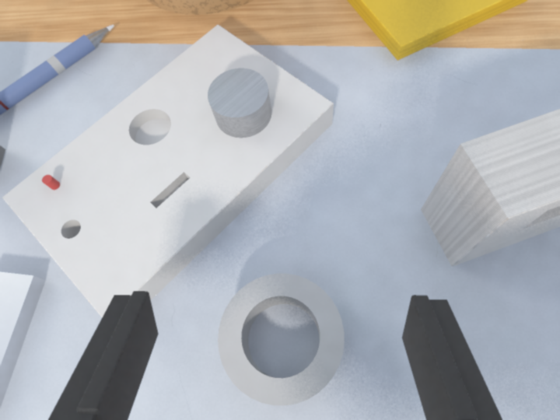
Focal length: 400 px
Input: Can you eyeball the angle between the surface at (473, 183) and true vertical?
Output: 0 deg
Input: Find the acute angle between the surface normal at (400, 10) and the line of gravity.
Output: 0 deg
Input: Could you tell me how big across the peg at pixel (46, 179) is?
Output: 0.2 in
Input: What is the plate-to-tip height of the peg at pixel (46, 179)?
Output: 0.3 in
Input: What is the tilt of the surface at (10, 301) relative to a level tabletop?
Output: 0 deg
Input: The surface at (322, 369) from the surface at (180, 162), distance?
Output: 4.6 in
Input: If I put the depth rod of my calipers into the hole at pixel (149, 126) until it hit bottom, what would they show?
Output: 0.3 in
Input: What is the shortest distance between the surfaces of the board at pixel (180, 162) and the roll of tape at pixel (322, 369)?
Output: 1.3 in
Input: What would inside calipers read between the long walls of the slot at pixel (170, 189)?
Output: 0.2 in
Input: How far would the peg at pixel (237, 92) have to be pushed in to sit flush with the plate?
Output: 0.7 in
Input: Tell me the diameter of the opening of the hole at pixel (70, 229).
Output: 0.4 in
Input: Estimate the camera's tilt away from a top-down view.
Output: 24 deg
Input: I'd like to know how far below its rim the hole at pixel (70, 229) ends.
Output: 0.4 in
